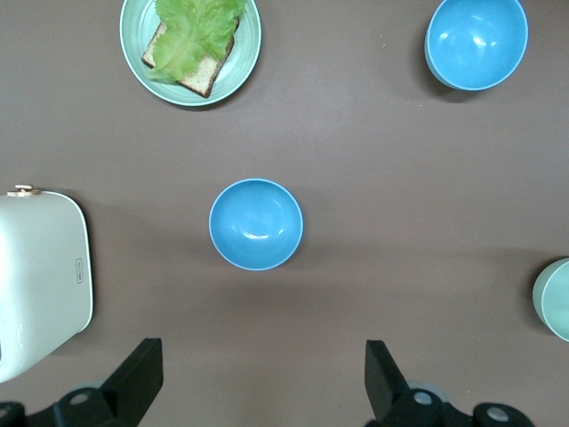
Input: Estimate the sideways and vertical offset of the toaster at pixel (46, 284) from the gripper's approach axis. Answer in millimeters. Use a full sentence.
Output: The sideways and vertical offset from the gripper's axis to the toaster at pixel (46, 284) is 303 millimeters to the left and 49 millimeters down.
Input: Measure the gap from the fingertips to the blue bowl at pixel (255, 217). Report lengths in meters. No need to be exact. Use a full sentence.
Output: Measured from the fingertips, the blue bowl at pixel (255, 217) is 0.38 meters away.
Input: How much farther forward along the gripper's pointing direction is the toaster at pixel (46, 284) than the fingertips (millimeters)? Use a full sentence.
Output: Moving straight along its axis, the tool tip reaches the level of the toaster at pixel (46, 284) after 275 millimeters.
